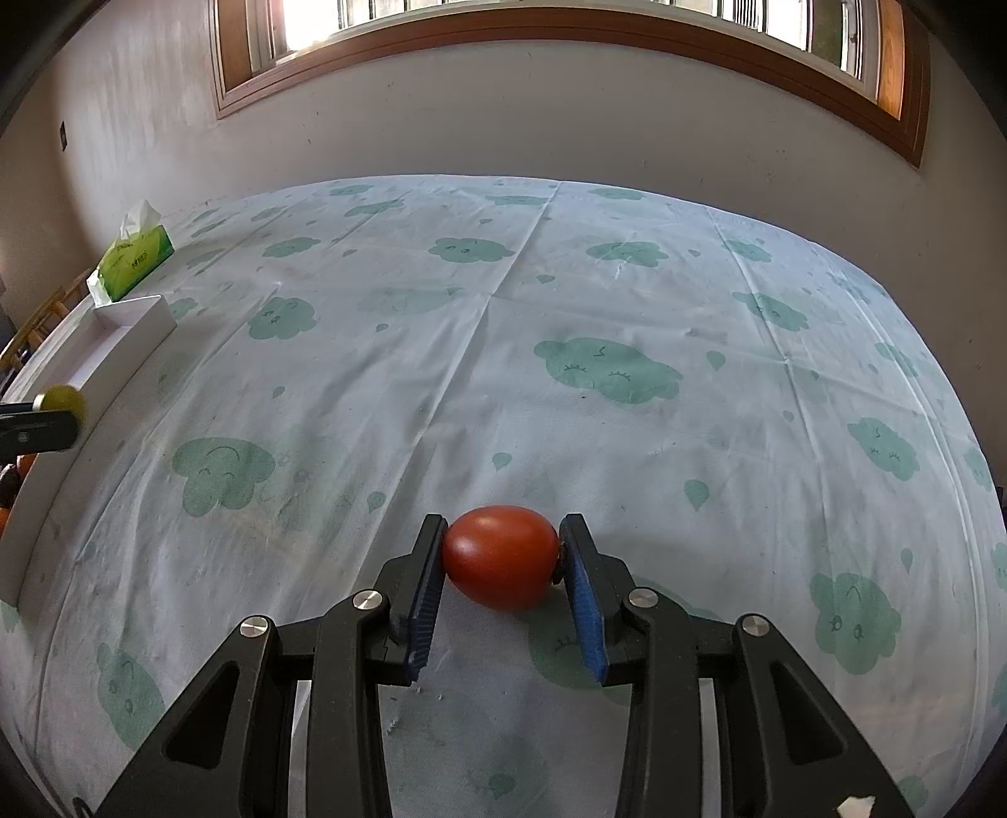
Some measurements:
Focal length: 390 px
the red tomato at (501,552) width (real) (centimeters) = 3.1
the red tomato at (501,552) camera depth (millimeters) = 95
